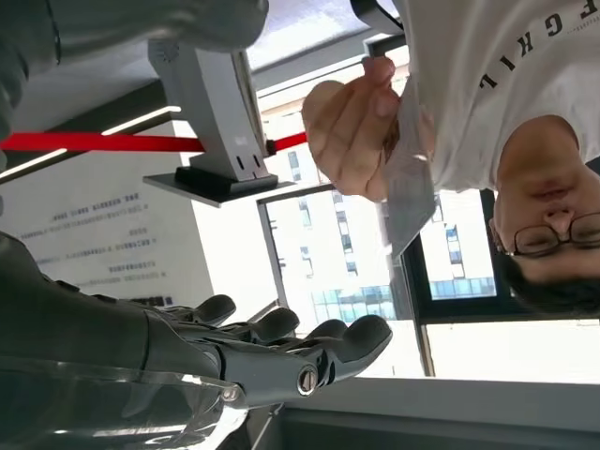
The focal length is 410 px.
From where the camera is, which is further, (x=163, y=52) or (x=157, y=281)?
(x=157, y=281)

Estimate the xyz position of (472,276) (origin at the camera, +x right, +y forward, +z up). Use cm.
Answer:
(159.6, 382.2, -47.6)

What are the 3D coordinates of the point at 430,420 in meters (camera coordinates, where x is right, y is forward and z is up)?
(1.140, 3.561, -1.714)

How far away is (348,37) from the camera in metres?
3.679

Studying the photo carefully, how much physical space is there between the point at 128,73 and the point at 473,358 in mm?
4007

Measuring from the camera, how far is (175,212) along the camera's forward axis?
3.489 metres

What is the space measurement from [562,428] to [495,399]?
46.3 cm

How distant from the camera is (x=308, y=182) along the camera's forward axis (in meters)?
4.456

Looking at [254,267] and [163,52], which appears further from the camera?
[254,267]

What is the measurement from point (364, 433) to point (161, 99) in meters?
3.495

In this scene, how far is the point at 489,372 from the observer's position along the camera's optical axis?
3.961 m

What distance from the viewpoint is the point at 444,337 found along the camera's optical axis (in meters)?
4.082

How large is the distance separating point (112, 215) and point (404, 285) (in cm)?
297.7

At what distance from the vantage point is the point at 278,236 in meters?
4.653

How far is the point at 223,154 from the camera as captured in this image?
132.6cm

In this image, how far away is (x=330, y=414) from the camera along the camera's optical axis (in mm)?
3963
